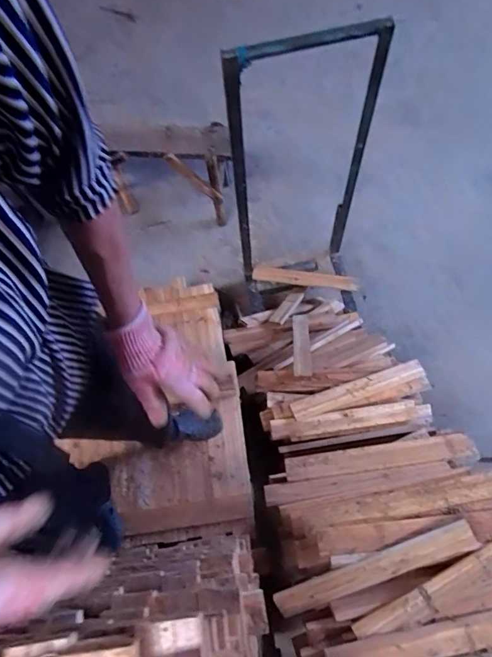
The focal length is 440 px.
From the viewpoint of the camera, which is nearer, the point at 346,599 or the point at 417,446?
the point at 346,599

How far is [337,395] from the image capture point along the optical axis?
1454 millimetres

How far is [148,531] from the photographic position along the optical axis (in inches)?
45.44

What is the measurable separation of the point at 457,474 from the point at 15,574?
1.080 metres

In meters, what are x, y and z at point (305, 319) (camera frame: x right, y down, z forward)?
(0.261, -0.035, 1.943)

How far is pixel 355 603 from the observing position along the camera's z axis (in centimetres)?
96.2

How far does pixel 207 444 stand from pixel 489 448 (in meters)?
1.447

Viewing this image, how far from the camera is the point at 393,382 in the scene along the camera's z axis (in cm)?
150.6

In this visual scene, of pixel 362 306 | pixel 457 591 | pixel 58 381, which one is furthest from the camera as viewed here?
pixel 362 306

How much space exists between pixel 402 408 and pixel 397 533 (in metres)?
0.556

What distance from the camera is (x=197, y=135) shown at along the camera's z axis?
211.5 cm

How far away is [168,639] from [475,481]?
3.094 feet

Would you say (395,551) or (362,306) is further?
(362,306)

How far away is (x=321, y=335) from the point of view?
189.1 cm

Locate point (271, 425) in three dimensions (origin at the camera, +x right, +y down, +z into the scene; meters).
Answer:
(0.082, 0.315, 1.412)

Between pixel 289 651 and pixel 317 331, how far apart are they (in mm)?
1320

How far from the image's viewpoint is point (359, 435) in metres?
1.436

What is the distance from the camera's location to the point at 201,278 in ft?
7.635

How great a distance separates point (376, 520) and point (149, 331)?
31.92 inches

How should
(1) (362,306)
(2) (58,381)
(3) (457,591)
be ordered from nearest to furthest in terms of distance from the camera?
1. (2) (58,381)
2. (3) (457,591)
3. (1) (362,306)

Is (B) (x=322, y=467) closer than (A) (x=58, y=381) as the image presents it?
No

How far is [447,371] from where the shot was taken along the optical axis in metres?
2.059

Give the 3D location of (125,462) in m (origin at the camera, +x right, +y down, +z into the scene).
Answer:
(-0.337, 0.376, 1.222)
